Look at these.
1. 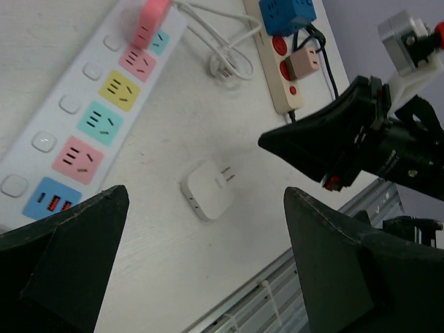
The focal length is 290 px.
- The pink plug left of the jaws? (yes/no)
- yes
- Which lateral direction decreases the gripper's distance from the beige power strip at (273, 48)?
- right
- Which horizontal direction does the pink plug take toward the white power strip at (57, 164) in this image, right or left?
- left
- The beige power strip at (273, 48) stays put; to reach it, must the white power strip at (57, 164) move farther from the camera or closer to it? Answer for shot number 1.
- farther
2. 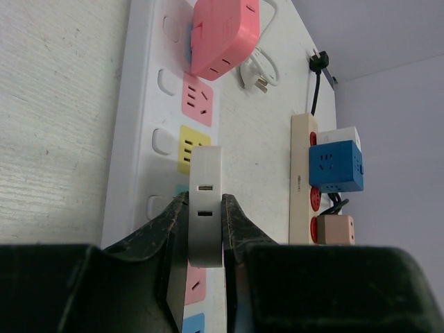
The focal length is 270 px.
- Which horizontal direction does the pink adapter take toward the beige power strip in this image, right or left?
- right
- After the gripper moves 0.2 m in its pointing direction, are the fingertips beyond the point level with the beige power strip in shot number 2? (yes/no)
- no
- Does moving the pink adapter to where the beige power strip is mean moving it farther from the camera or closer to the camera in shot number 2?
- farther
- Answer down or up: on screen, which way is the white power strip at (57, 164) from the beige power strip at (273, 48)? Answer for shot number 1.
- down
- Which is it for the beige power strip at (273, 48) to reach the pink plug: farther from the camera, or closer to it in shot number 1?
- closer
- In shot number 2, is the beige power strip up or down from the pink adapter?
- down
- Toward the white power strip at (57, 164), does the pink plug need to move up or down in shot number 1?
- down
